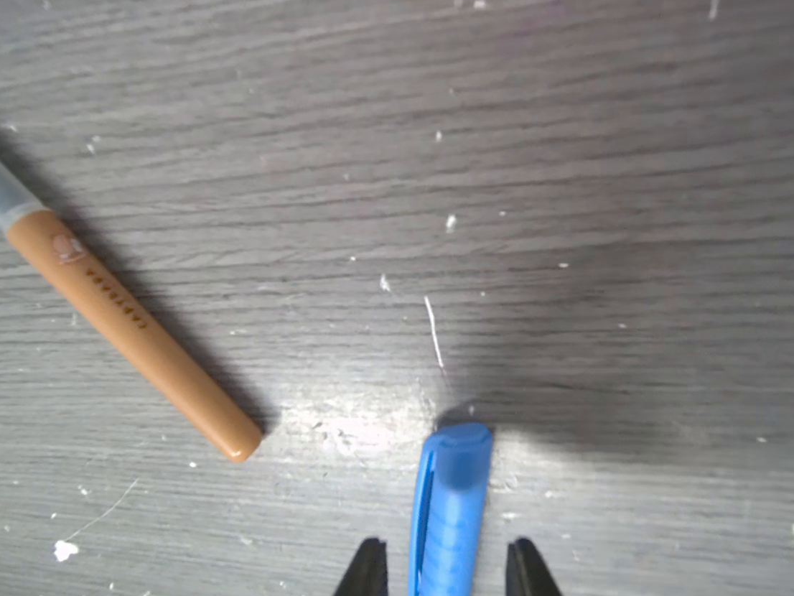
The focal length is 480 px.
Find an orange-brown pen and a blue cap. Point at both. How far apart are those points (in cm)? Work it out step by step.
Orange-brown pen: at (42, 238), depth ≈ 12.2 cm
Blue cap: at (454, 468), depth ≈ 10.8 cm
Offset across the image ≈ 11.5 cm
Depth offset = 12.2 − 10.8 = 1.4 cm
Straight-line distance = √(offset across the image² + depth offset²) = √(11.5² + 1.4²) = 11.6 cm
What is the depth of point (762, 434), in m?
0.105
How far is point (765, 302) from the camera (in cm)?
9.8
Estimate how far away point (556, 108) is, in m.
0.098
